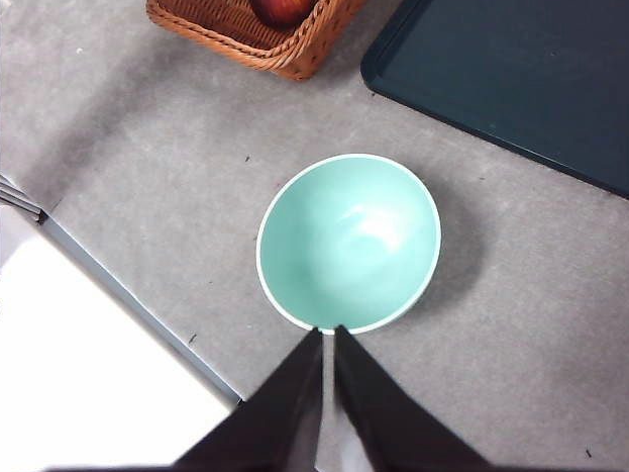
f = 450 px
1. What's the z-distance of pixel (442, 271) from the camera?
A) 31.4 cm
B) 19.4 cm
A
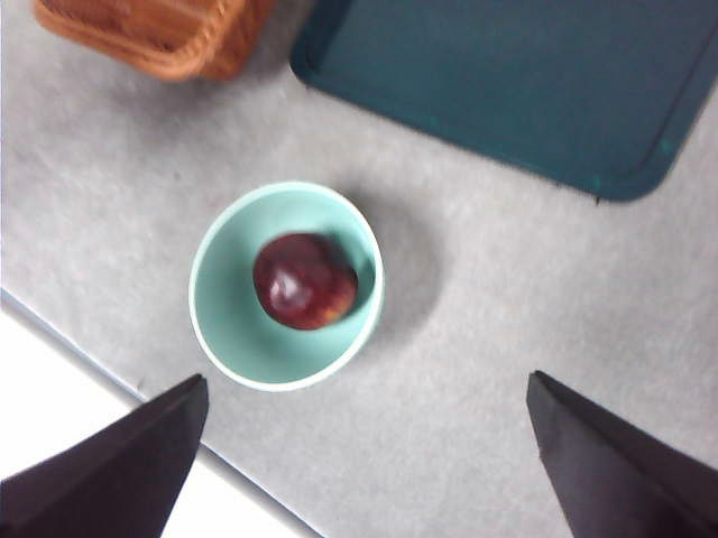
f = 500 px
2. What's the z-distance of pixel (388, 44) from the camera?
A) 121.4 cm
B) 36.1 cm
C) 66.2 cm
B
